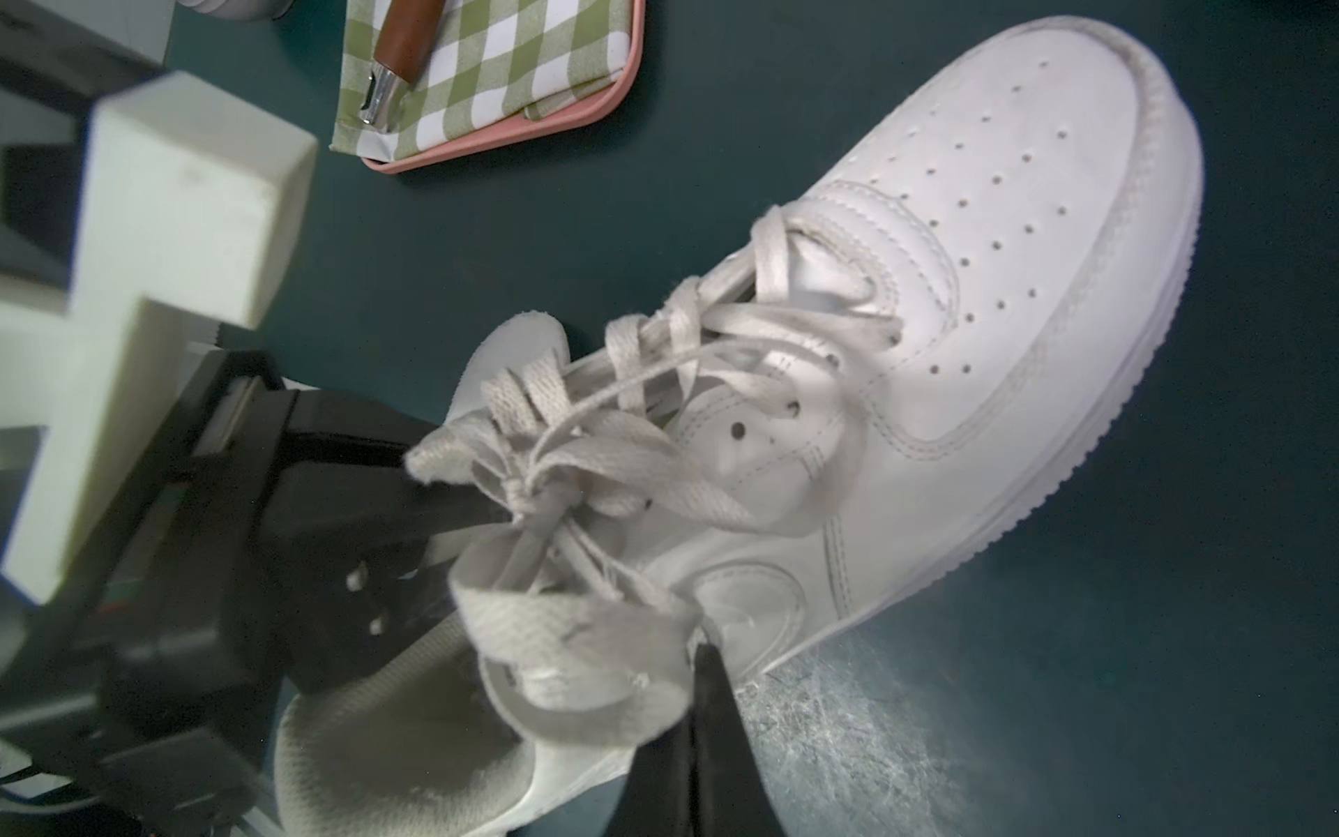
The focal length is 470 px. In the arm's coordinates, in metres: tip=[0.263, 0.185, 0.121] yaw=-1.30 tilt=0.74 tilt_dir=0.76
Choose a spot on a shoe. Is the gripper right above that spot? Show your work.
Shoe: pixel (797, 440)
Going straight down, the gripper lands at: (781, 588)
Gap right in the image ~ 0.021 m
Gap up in the image ~ 0.048 m
Image right, in the arm's axes = (cos(yaw), sin(yaw)) = (cos(-1.30), sin(-1.30)) = (0.267, -0.964)
Image up, in the arm's axes = (-sin(yaw), cos(yaw)) = (0.964, 0.267)
Move = gap right * image right + gap up * image up = 0.021 * (0.267, -0.964) + 0.048 * (0.964, 0.267) = (0.052, -0.007) m
Goal = tip + move = (0.263, 0.185) + (0.052, -0.007) = (0.315, 0.178) m
Length of the move = sqrt(0.052**2 + (-0.007)**2) = 0.052 m
Lined up (within 0.02 m)? 0.052 >= 0.02, so no
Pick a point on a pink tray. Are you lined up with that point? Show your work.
Pink tray: pixel (509, 132)
Going straight down, the gripper lands at: (781, 588)
Gap right in the image ~ -0.145 m
Gap up in the image ~ 0.227 m
Image right, in the arm's axes = (cos(yaw), sin(yaw)) = (cos(-1.30), sin(-1.30)) = (0.267, -0.964)
Image up, in the arm's axes = (-sin(yaw), cos(yaw)) = (0.964, 0.267)
Move = gap right * image right + gap up * image up = -0.145 * (0.267, -0.964) + 0.227 * (0.964, 0.267) = (0.180, 0.200) m
Goal = tip + move = (0.263, 0.185) + (0.180, 0.200) = (0.443, 0.385) m
Length of the move = sqrt(0.180**2 + 0.200**2) = 0.269 m
Lined up (within 0.02 m)? 0.269 >= 0.02, so no
